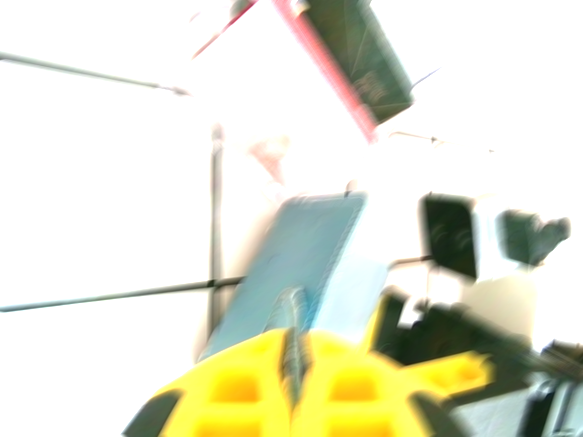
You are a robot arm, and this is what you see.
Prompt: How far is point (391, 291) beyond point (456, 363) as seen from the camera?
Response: 8.5 cm

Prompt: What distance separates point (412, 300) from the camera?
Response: 29.8 cm

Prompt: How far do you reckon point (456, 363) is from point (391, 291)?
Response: 8.5 cm

